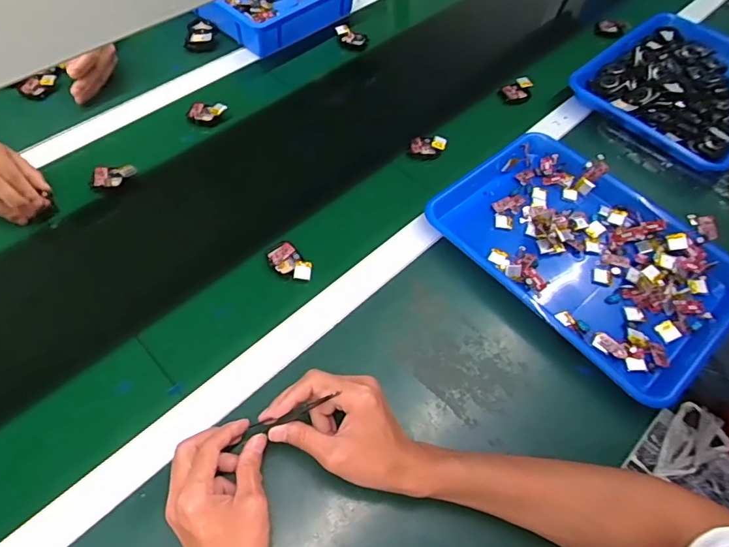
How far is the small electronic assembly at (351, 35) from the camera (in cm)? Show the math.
Edges: (334, 28), (366, 46)
True size ≈ 6.5 cm
Apparent size = sqrt((366 - 334)^2 + (46 - 28)^2) = 37 px
Focal length ≈ 480 px
Depth = focal length * true size / apparent size = 480 * 6.5 / 37 = 84.3 cm
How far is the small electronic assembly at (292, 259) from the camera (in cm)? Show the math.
Edges: (275, 246), (309, 280)
True size ≈ 5.8 cm
Apparent size = sqrt((309 - 275)^2 + (280 - 246)^2) = 48 px
Depth = focal length * true size / apparent size = 480 * 5.8 / 48 = 58.0 cm
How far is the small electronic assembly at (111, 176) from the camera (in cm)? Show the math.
Edges: (92, 176), (136, 173)
True size ≈ 6.0 cm
Apparent size = sqrt((136 - 92)^2 + (176 - 173)^2) = 44 px
Depth = focal length * true size / apparent size = 480 * 6.0 / 44 = 65.5 cm
